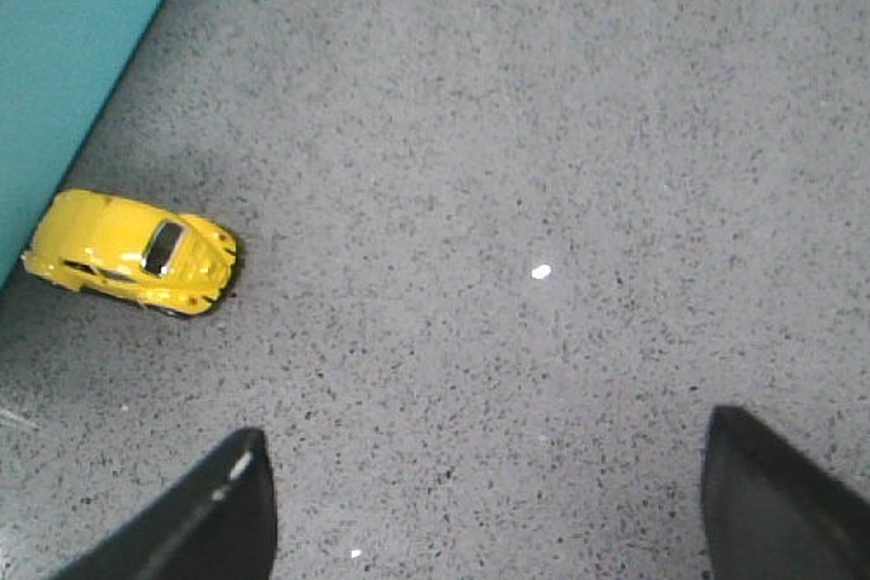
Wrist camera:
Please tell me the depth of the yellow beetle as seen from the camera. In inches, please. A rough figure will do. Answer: 15 inches.
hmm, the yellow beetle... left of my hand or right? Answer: Left.
